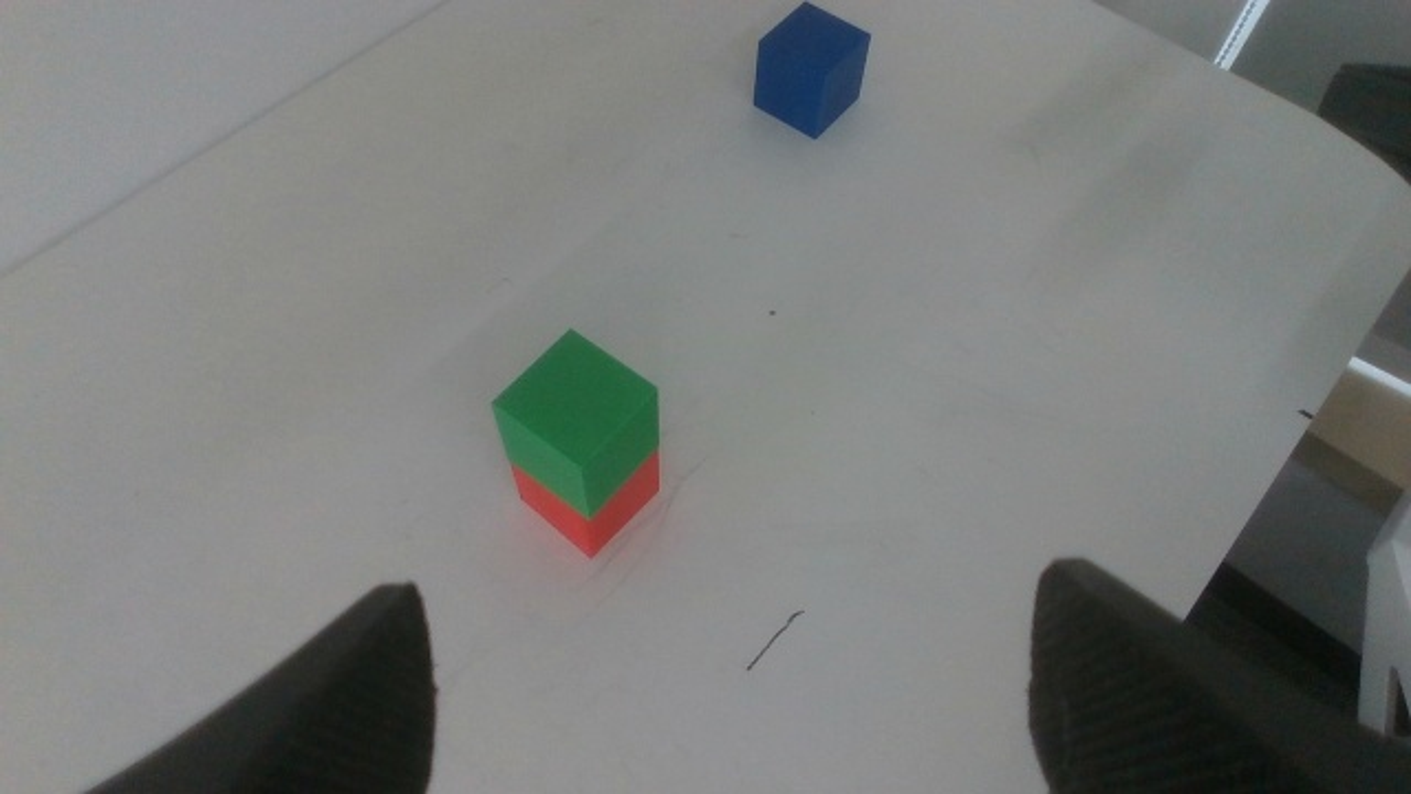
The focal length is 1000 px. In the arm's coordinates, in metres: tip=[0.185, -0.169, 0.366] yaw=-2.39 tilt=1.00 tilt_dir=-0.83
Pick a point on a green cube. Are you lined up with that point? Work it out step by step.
Green cube: at (576, 409)
Going straight down, the gripper lands: below the image
Offset right in the image ≈ -0.057 m
Offset up in the image ≈ 0.197 m
Image right, in the arm's axes = (cos(yaw), sin(yaw)) = (cos(-2.39), sin(-2.39)) = (-0.731, -0.683)
Image up, in the arm's axes = (-sin(yaw), cos(yaw)) = (0.683, -0.731)
Move = offset right · image right + offset up · image up = -0.057 · (-0.731, -0.683) + 0.197 · (0.683, -0.731) = (0.176, -0.105) m
Target = tip + move = (0.185, -0.169) + (0.176, -0.105) = (0.361, -0.274) m
Distance to move = √(0.176² + (-0.105)²) = 0.205 m
Lined up (within 0.02 m)? 0.205 ≥ 0.02, so no
